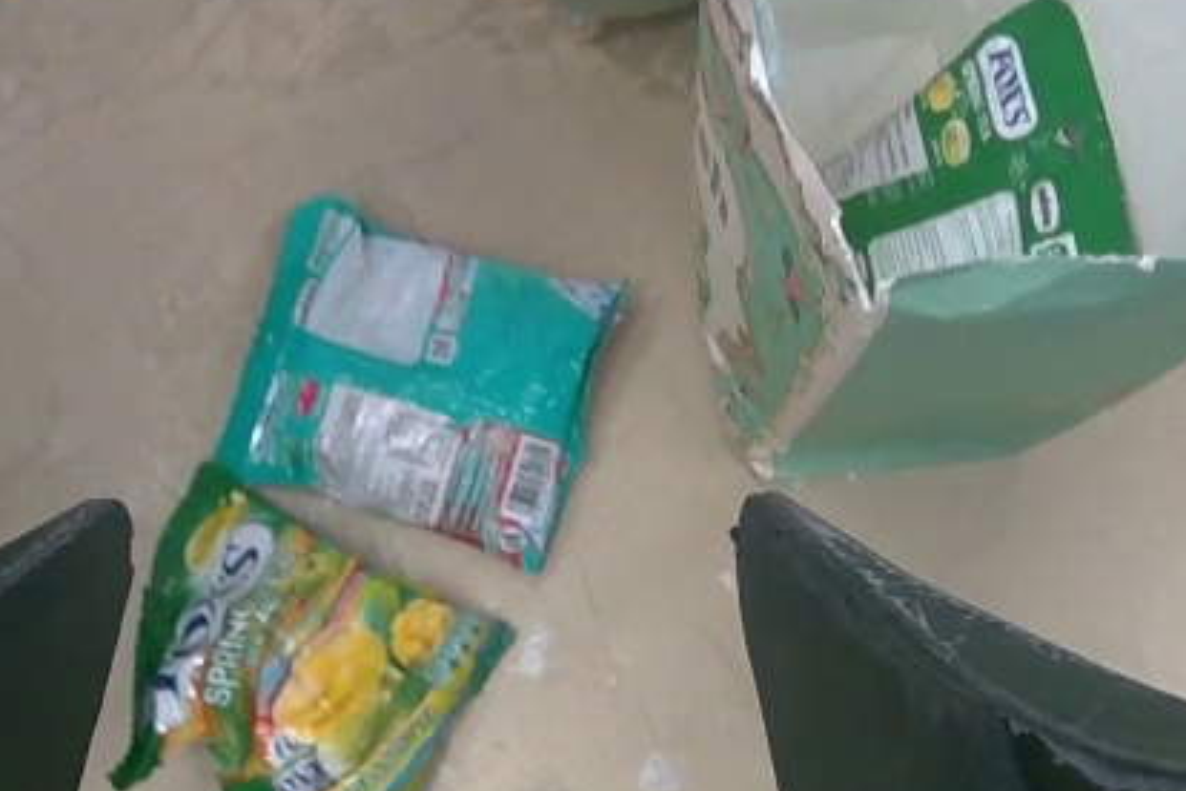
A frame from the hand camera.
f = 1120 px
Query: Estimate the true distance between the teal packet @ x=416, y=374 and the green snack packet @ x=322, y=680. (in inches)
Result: 5.1
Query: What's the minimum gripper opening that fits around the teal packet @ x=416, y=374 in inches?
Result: 5.9
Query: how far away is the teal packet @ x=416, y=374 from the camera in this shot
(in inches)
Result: 18.8
